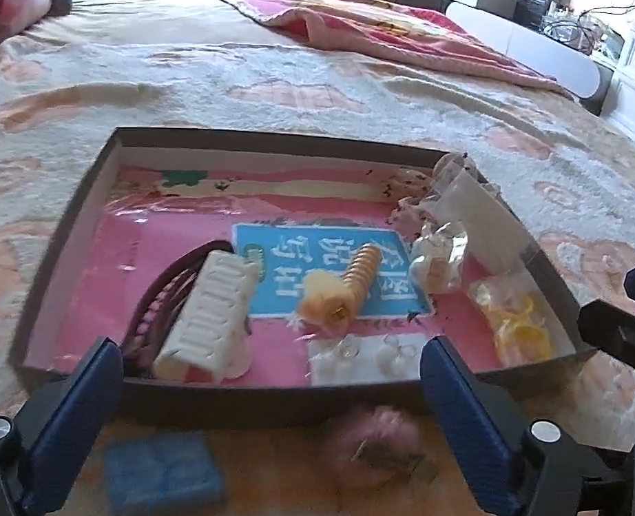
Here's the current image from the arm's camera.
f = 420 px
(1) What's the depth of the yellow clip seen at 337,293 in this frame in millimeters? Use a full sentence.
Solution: Seen from the camera, the yellow clip seen at 337,293 lies at a depth of 222mm.
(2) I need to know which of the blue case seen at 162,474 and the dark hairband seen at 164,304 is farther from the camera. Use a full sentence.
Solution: Comparing how far the blue case seen at 162,474 and the dark hairband seen at 164,304 are from the camera, the farther is the dark hairband.
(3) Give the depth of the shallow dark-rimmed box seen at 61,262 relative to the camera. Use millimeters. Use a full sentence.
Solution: Seen from the camera, the shallow dark-rimmed box seen at 61,262 lies at a depth of 199mm.
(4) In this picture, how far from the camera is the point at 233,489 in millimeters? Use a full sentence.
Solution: From where the picture was taken, the point at 233,489 is about 154mm away.
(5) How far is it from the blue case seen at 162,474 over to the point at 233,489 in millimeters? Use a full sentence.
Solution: A straight line from the blue case seen at 162,474 to the point at 233,489 would be 35mm long.
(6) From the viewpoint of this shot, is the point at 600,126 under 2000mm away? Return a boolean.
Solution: True
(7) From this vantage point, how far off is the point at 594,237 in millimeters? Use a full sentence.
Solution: Judging by eye, the point at 594,237 is 382mm from the camera.
